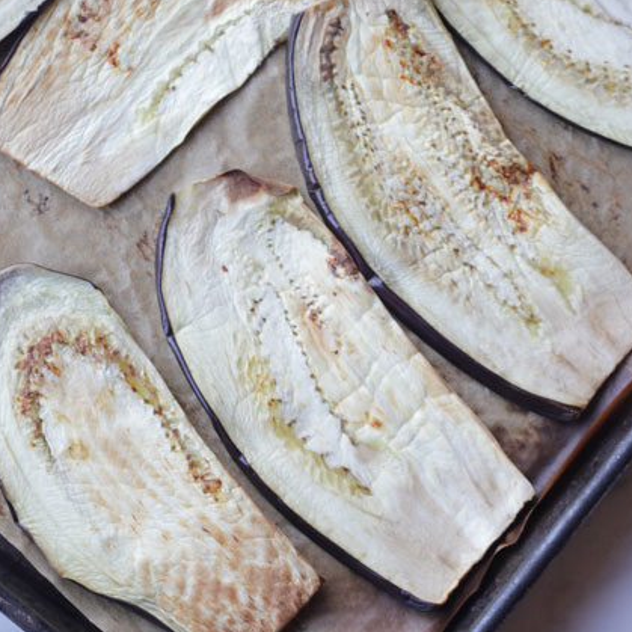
- estimated depth of the eggplant slice located at (451,202): 52.6 centimeters
- distance camera to the surface at (487,243): 52.3 centimeters
- the surface at (582,47) range from camera: 52.8 centimeters
- camera-to-surface at (29,118) distance: 53.6 centimeters
- 3D distance between the eggplant slice located at (451,202) and the surface at (139,361): 11.4 centimeters
- measured depth of the surface at (139,361): 52.8 centimeters
